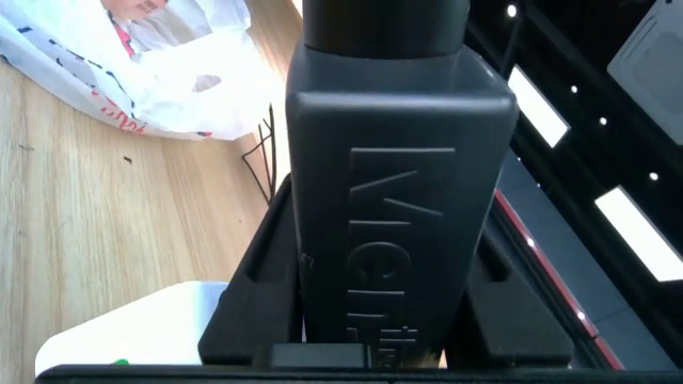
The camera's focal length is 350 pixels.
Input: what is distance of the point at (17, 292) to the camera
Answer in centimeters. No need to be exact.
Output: 13
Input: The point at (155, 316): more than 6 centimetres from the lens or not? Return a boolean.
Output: true
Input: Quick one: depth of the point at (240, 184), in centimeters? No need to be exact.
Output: 41
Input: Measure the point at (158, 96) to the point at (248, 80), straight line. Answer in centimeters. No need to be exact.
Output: 10
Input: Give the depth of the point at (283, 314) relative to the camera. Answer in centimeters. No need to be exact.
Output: 7
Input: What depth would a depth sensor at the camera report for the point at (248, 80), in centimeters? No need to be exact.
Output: 29
